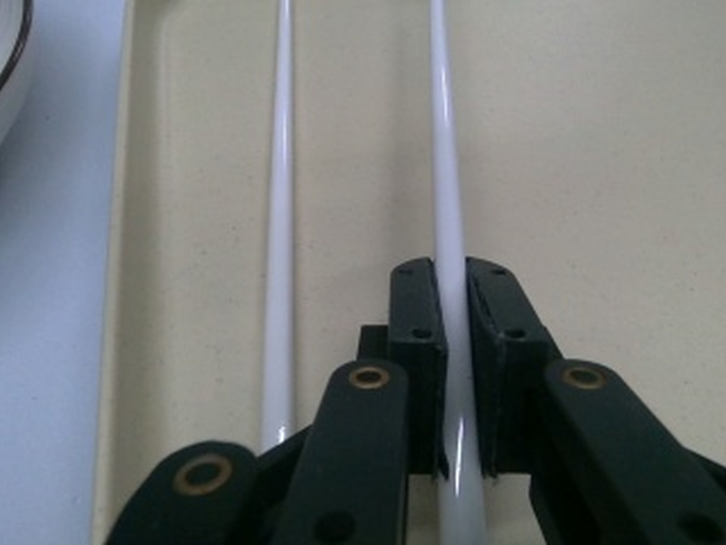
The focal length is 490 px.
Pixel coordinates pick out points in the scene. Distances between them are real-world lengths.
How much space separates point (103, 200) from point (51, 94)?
0.050 m

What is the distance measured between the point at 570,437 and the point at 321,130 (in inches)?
4.49

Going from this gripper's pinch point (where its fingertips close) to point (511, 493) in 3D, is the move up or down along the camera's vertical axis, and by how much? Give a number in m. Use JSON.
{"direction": "down", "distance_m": 0.030}

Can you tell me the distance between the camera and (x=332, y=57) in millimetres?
164

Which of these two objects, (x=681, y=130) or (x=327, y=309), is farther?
(x=681, y=130)

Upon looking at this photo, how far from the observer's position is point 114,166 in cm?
12.5

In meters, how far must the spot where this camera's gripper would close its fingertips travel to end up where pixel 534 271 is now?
0.028

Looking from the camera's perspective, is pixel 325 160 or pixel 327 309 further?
pixel 325 160

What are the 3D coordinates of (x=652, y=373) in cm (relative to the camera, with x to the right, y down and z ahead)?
(6.6, 2.3, 10.7)

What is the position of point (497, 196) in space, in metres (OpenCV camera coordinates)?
(0.037, -0.021, 0.134)

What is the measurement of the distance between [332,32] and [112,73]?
73 mm

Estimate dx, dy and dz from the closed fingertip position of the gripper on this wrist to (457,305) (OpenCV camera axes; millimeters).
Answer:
(0, -1, -20)

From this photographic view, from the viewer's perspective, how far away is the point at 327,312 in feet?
0.382

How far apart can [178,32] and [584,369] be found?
0.168 metres

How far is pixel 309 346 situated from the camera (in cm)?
11.2

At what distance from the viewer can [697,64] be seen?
0.163m

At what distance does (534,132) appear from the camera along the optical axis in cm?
14.6

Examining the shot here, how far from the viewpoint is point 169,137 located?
145 mm

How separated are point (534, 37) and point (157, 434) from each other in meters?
0.169

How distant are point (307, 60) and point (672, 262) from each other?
0.415 ft

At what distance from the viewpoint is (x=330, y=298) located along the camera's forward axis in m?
0.118

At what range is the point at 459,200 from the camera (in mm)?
114

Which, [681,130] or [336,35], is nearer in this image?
[681,130]

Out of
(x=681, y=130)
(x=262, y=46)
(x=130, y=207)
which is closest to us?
(x=130, y=207)

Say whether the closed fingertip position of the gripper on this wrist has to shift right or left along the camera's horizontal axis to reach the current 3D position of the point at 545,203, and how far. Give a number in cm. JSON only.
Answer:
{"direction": "right", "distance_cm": 3.3}

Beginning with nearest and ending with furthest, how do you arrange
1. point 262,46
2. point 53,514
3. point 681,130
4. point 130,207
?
1. point 53,514
2. point 130,207
3. point 681,130
4. point 262,46

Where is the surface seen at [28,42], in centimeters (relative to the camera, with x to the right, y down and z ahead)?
(-8.2, -5.7, 12.6)
